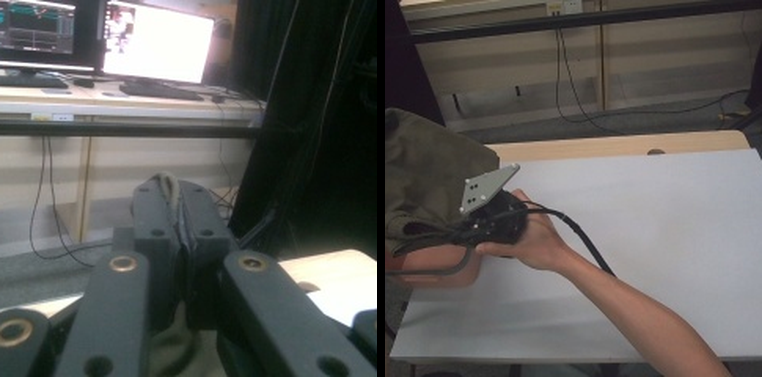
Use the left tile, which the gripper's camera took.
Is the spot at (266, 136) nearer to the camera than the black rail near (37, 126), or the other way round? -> the black rail near (37, 126)
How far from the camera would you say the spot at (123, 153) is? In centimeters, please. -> roughly 158.3 centimeters
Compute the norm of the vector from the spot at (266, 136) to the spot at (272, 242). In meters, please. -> roughly 0.568 meters
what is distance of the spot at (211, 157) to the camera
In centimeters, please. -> roughly 189.3 centimeters
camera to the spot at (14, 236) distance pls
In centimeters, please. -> roughly 153.9 centimeters
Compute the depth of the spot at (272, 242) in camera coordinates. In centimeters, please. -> roughly 178.0 centimeters
